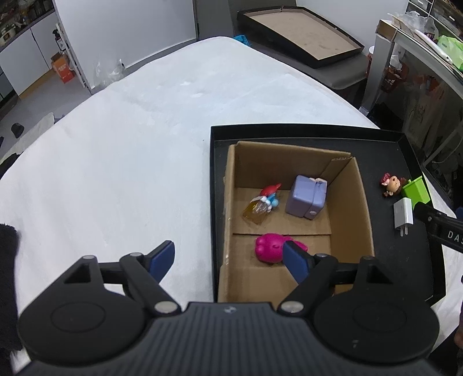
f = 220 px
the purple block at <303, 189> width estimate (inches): 1.3
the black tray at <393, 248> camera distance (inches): 10.8
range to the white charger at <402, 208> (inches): 10.9
